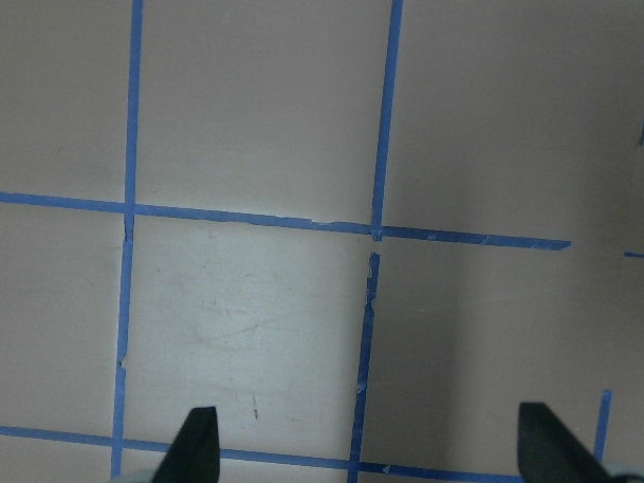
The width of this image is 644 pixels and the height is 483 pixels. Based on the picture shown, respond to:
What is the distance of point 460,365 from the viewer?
1.584 ft

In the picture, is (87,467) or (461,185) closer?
(461,185)

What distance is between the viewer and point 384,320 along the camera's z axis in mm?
481

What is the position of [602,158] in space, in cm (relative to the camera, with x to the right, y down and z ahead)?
(26.4, -7.9, 45.9)

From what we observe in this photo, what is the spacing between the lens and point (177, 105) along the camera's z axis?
0.467 metres

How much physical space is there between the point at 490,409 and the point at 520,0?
391 millimetres

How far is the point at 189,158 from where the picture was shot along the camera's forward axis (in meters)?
0.472

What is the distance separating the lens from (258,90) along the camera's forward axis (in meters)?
0.464

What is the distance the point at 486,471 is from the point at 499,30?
43.0 centimetres

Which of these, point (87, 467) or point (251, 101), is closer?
point (251, 101)

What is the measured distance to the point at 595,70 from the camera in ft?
1.482

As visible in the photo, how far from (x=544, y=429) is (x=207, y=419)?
90mm

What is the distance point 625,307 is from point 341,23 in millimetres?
384

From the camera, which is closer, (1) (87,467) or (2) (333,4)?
(2) (333,4)

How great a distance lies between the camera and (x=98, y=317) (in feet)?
1.608

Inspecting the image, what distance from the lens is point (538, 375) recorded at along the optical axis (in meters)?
0.481

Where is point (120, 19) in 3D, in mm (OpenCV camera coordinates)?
(-190, -209, 462)

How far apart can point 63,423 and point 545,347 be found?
48.9 cm

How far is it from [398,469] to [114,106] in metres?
0.454

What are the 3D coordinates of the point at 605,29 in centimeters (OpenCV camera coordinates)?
(26.2, -19.7, 44.8)

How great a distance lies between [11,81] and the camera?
0.471m
